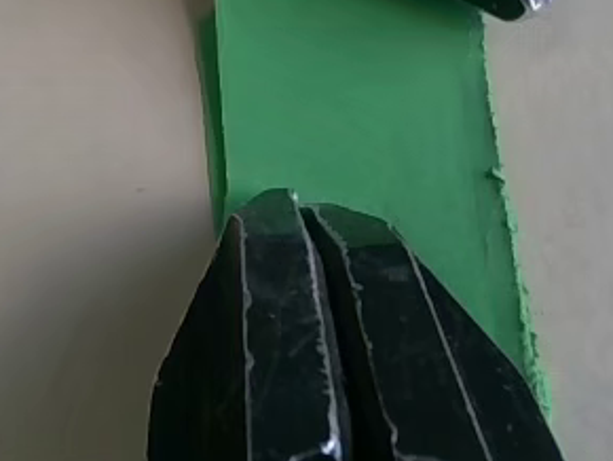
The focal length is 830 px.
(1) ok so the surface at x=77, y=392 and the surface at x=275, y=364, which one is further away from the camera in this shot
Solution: The surface at x=77, y=392, it's more distant.
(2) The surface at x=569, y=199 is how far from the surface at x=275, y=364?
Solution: About 5.8 cm apart.
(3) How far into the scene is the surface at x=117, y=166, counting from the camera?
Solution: Its depth is about 10.7 cm.
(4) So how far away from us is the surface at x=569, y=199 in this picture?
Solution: Looks like 10.9 cm.
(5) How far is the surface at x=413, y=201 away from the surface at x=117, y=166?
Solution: About 3.9 cm.
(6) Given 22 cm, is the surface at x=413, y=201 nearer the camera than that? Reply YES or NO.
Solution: YES
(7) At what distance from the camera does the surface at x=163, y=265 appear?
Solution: That's 10.4 cm.
